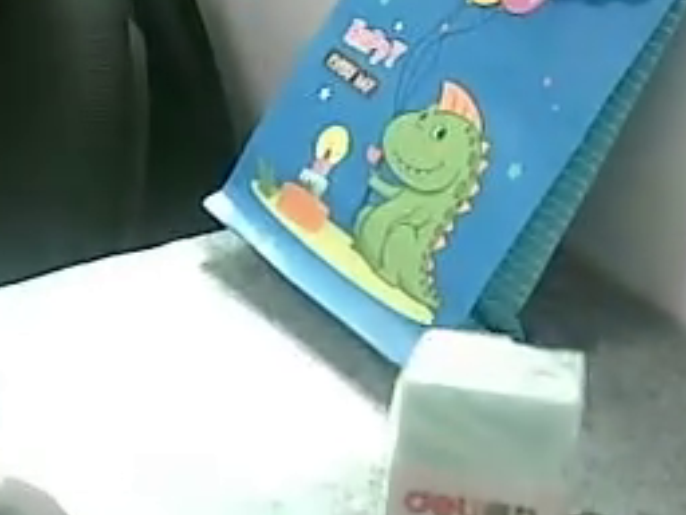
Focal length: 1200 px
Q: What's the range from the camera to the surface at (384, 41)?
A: 67.5 cm
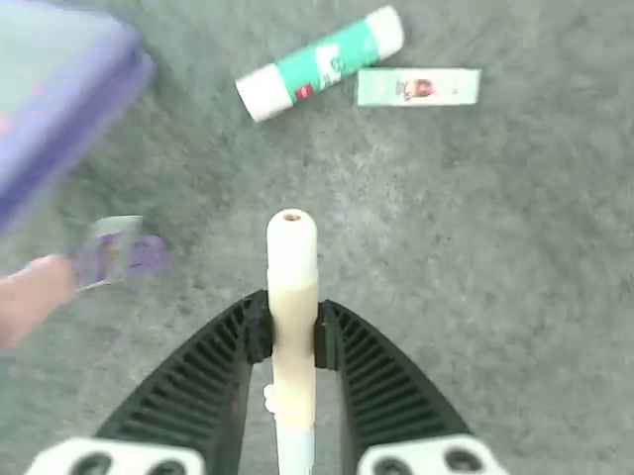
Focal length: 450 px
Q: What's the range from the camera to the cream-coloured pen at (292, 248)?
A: 11.5 cm
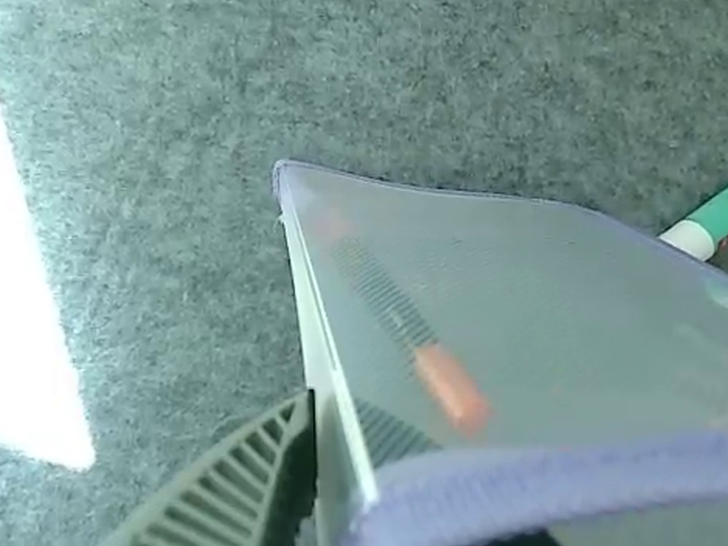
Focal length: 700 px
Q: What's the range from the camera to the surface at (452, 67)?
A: 31.0 cm
